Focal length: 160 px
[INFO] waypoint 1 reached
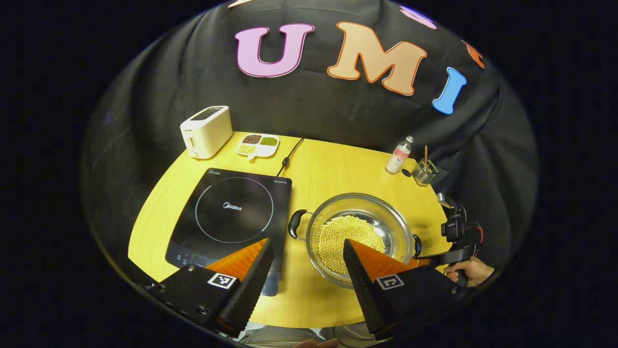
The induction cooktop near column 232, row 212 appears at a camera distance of 30cm.
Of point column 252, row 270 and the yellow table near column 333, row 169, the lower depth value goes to point column 252, row 270.
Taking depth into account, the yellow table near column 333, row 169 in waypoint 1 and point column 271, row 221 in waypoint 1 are 32cm apart.
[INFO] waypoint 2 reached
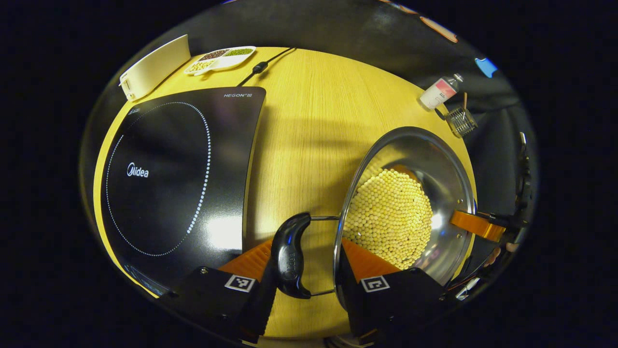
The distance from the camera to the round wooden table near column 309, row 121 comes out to 19cm.
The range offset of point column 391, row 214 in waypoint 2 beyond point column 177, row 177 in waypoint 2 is 8cm.
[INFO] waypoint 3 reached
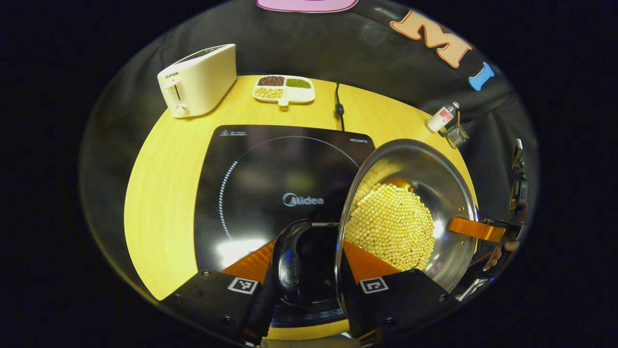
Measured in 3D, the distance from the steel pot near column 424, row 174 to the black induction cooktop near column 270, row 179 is 22cm.
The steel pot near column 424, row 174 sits 18cm from the camera.
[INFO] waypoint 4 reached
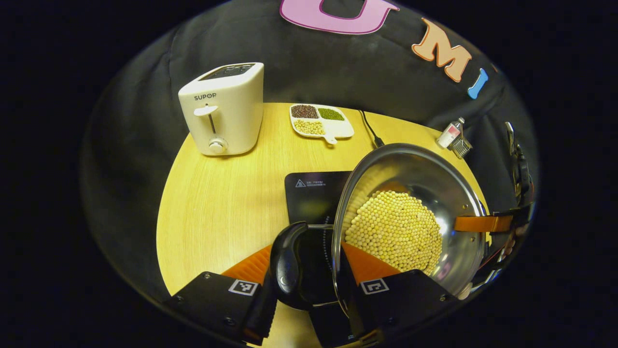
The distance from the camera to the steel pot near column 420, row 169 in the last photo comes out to 17cm.
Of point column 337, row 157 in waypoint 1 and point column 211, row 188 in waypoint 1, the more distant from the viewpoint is point column 337, row 157 in waypoint 1.
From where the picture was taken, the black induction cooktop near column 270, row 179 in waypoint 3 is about 19cm away.
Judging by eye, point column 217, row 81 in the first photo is 41cm from the camera.
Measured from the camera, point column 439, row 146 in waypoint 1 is 60cm away.
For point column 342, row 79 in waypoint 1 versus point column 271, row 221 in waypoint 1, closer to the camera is point column 271, row 221 in waypoint 1.
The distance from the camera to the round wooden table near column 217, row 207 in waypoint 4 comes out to 21cm.
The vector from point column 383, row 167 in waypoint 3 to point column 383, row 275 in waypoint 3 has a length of 13cm.
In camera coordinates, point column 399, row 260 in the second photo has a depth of 15cm.
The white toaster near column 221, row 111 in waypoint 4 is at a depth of 17cm.
